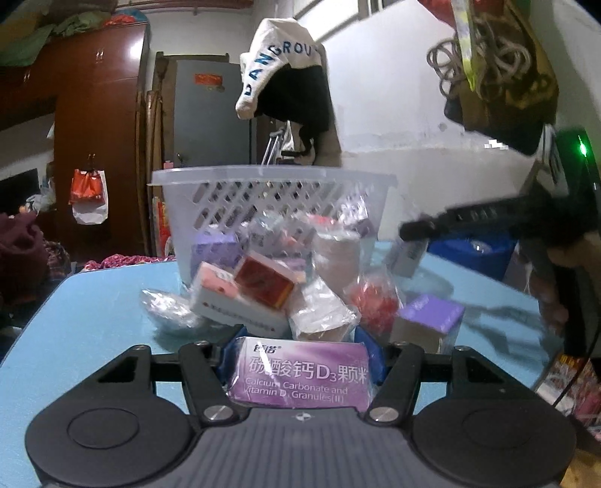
Seen from the camera, the purple-topped box at (428, 319) lies at a depth of 15.8 centimeters.
Out of pixel (482, 190) and the light blue table at (94, 300), the one further from the camera is pixel (482, 190).
The segment joining the light blue table at (94, 300) and the purple-topped box at (428, 319) has a length of 32.1 centimeters.
In this image, the depth of pixel (354, 107) is roughly 111.3 centimeters.
